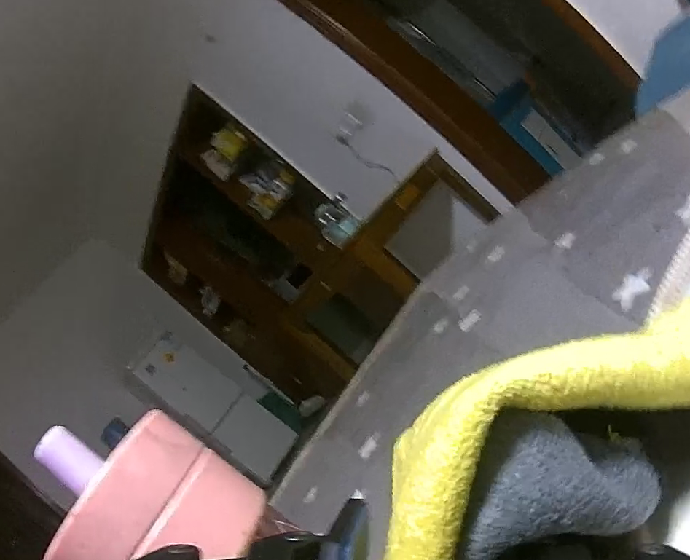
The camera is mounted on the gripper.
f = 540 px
1. What depth would a depth sensor at the camera report for pixel (109, 62)?
About 3.05 meters
2. What depth would a depth sensor at the camera report for pixel (109, 142)?
About 3.74 meters
3. What depth would a depth sensor at the camera report for pixel (374, 188)?
About 2.88 meters
4. What depth would a depth sensor at the camera report for pixel (167, 238)?
About 4.29 meters
5. What depth would a depth sensor at the camera report for pixel (215, 505)?
About 0.18 meters
